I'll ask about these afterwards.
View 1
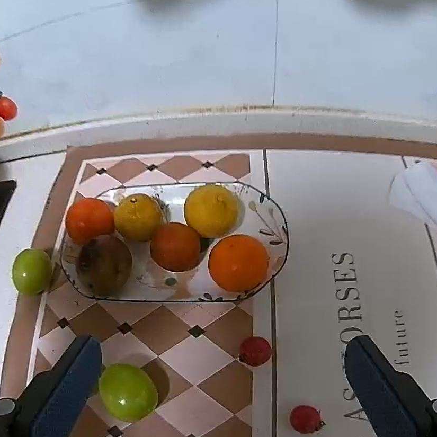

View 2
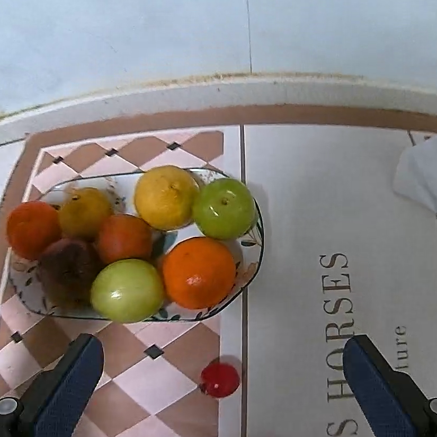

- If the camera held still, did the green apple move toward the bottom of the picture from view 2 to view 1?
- yes
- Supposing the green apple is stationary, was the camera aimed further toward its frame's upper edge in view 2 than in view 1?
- no
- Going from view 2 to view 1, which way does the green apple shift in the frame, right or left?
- left
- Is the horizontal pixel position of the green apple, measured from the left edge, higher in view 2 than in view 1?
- yes
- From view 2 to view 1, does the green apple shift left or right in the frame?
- left
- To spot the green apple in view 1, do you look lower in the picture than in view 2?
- yes
